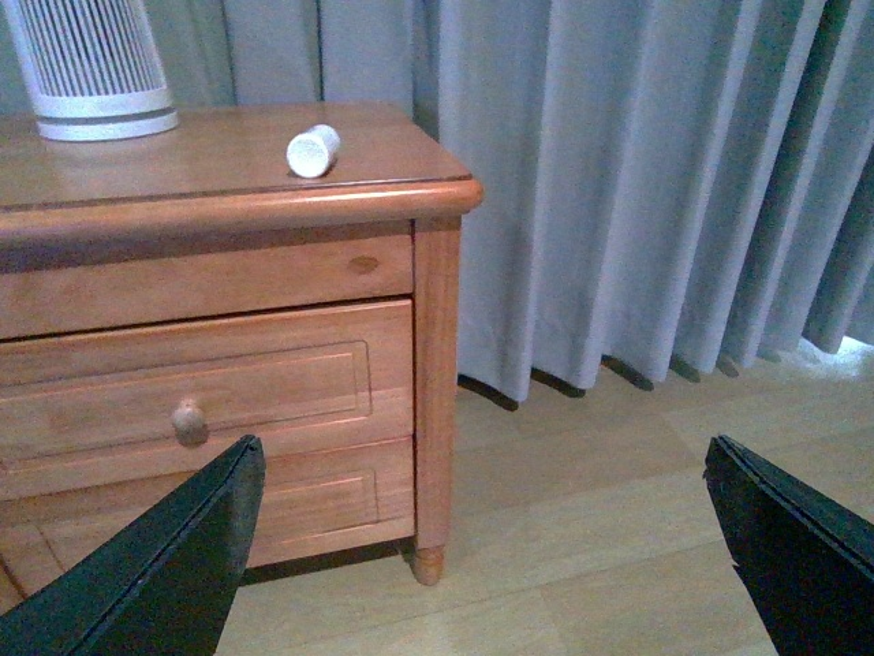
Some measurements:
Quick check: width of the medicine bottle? 3.2 cm.
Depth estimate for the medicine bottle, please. 39.0 cm.
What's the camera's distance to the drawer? 44.8 cm.
